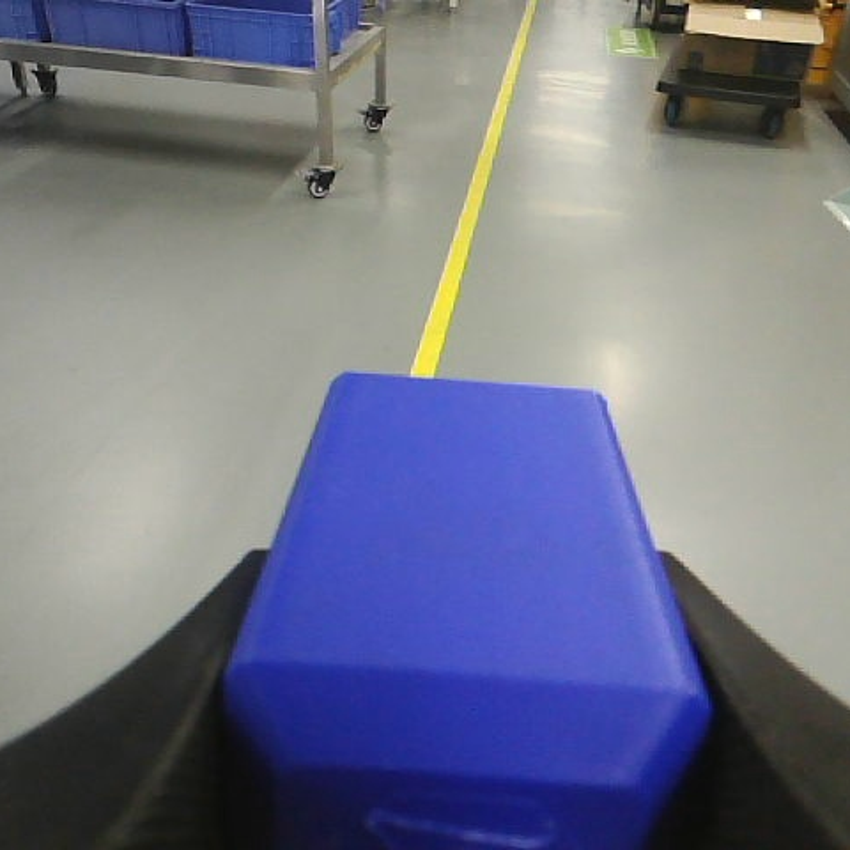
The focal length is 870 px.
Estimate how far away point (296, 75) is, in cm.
269.3
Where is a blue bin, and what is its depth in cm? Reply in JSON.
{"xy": [464, 498], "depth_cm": 12.5}
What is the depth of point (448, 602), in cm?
10.0
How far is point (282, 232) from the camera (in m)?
2.632
